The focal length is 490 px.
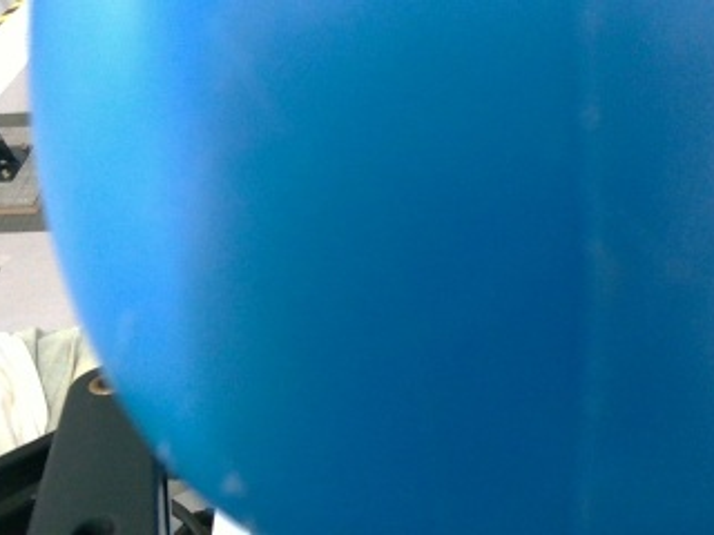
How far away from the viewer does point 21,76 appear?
156.4 centimetres

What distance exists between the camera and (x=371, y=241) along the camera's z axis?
4.2 centimetres

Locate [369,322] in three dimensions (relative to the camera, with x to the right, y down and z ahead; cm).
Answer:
(0.1, 0.5, 4.3)

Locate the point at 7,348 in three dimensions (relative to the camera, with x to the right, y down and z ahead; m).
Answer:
(-0.283, 0.066, 0.370)

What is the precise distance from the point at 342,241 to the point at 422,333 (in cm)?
1.1

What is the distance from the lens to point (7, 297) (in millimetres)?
1003

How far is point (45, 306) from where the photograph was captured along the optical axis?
991 mm

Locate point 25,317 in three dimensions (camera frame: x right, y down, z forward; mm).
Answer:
(-700, 106, 968)

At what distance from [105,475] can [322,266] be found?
0.127ft

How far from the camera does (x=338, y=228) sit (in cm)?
4.2

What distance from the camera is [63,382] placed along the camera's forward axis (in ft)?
1.241

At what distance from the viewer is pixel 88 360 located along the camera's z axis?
1.301 ft

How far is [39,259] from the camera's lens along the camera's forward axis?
108.2 cm

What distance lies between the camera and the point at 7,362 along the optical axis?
1.186 ft
